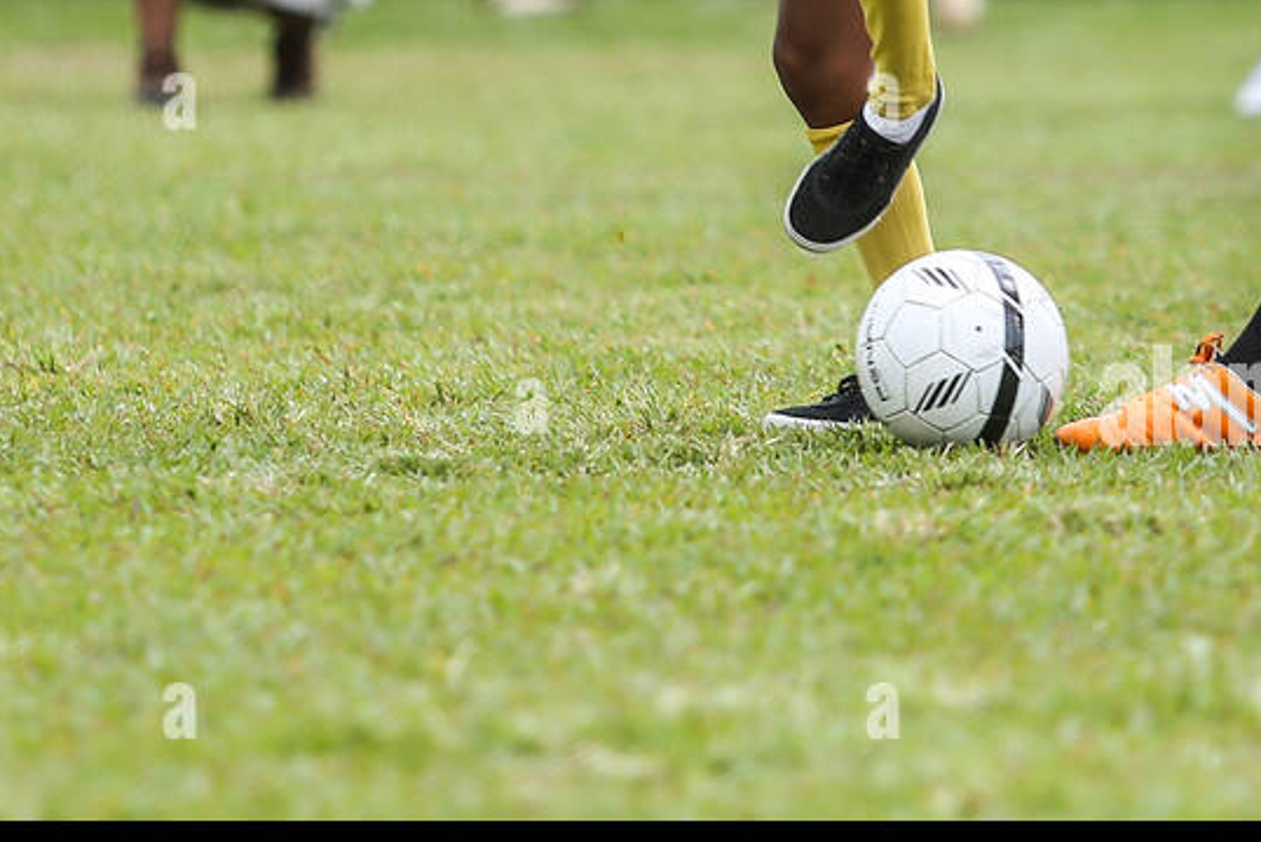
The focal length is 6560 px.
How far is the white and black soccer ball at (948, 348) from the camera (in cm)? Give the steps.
Edge pixels: (854, 348), (1069, 348)
Real size ≈ 26.0 cm
Apparent size = 1069 − 854 = 215 px
Depth = focal length × real size ÷ apparent size = 6560 × 26.0 ÷ 215 = 793.3 cm
